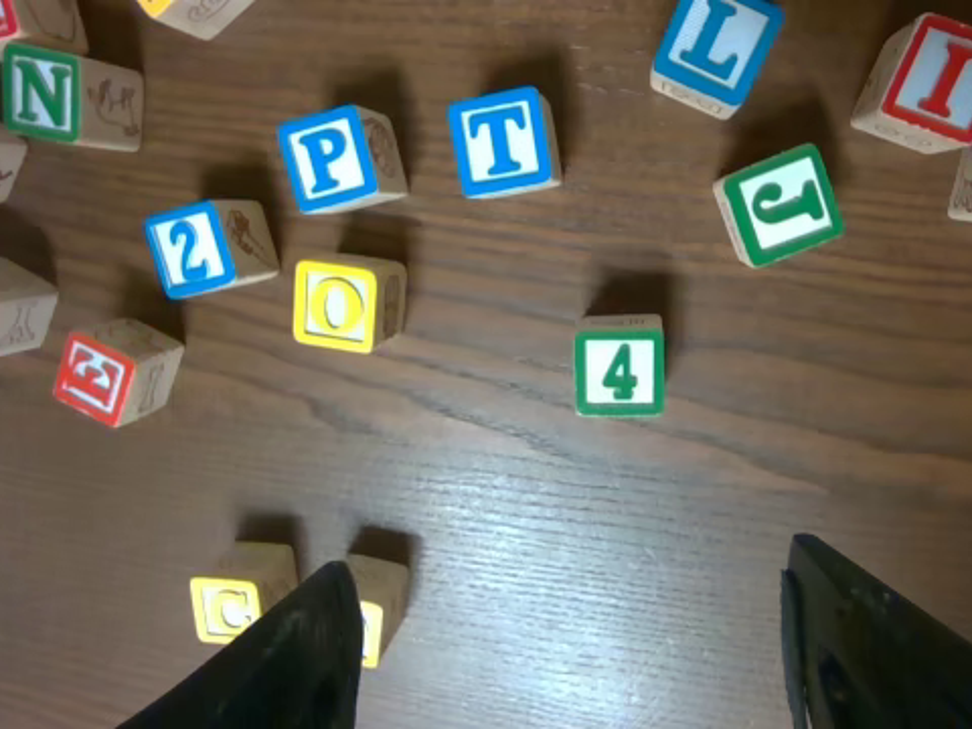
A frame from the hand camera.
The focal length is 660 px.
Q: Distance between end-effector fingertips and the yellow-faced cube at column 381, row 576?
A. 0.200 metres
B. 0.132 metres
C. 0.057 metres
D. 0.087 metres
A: A. 0.200 metres
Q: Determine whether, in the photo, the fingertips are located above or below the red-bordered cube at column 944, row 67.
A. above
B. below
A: B. below
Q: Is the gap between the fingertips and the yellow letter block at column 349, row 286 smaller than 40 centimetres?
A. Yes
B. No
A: A. Yes
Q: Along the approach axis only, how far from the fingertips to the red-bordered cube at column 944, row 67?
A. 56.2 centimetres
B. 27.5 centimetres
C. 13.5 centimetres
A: C. 13.5 centimetres
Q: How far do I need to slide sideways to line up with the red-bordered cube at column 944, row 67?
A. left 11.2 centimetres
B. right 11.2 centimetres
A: B. right 11.2 centimetres
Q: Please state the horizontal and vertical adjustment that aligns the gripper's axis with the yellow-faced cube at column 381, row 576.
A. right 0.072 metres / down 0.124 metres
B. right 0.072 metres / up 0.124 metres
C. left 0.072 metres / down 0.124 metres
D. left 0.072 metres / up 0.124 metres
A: C. left 0.072 metres / down 0.124 metres
